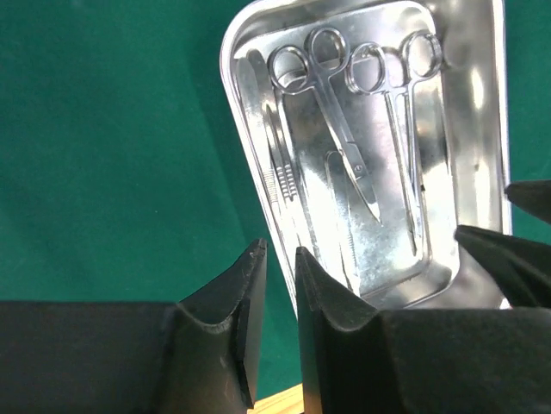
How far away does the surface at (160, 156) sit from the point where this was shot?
I'd estimate 19.4 cm.
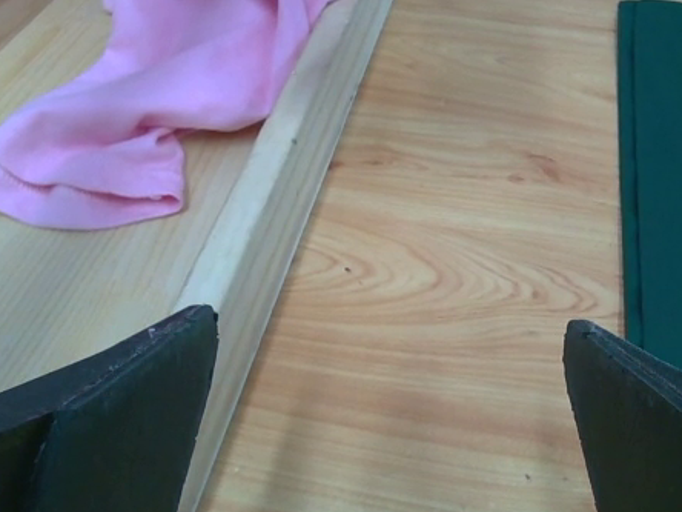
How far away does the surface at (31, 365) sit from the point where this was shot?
I'd estimate 24.8 cm.
